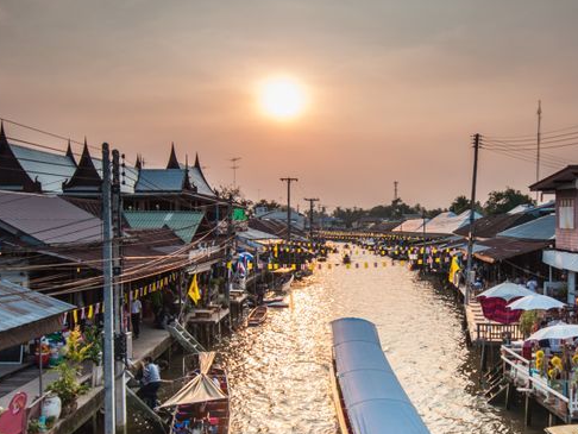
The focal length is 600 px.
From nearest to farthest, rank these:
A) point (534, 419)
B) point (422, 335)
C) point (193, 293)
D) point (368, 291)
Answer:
1. point (534, 419)
2. point (193, 293)
3. point (422, 335)
4. point (368, 291)

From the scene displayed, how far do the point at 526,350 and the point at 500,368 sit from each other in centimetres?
285

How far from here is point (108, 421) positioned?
14803mm

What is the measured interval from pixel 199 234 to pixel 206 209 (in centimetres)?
809

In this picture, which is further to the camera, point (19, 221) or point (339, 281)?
point (339, 281)

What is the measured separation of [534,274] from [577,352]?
1991cm

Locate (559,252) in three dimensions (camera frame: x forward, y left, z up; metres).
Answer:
(30.20, -14.26, -1.85)

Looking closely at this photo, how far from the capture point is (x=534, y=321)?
2393cm

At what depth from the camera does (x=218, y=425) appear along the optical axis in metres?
17.2

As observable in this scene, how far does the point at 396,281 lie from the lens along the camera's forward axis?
62370 millimetres

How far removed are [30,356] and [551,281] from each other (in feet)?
90.7

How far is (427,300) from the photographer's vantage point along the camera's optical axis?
47956mm

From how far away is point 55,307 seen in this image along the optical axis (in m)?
17.2

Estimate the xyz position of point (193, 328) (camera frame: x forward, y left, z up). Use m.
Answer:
(33.23, 5.17, -6.15)

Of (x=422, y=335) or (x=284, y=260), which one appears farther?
(x=284, y=260)

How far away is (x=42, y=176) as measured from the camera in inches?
1770

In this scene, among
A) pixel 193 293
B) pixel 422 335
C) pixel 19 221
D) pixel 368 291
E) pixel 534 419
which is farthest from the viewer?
pixel 368 291

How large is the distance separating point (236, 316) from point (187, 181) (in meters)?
15.2

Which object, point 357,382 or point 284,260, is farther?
point 284,260

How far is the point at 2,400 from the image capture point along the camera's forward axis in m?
16.3

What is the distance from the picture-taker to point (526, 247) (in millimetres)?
36019

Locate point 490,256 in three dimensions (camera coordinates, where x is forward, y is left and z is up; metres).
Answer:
(38.18, -13.26, -2.56)

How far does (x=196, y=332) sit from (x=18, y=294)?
1670 cm
